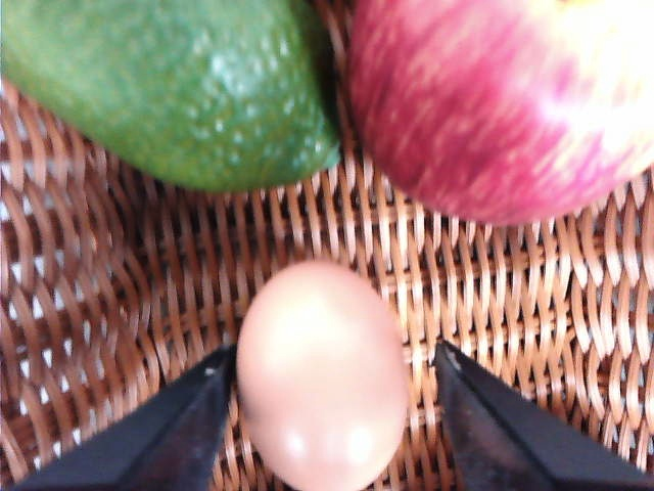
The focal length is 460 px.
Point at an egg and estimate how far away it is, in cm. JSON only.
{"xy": [323, 375], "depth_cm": 10.4}
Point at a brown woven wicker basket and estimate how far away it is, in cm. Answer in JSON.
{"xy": [133, 273], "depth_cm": 13.2}
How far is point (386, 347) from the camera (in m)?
0.111
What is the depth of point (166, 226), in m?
0.135
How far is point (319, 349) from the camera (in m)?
0.104
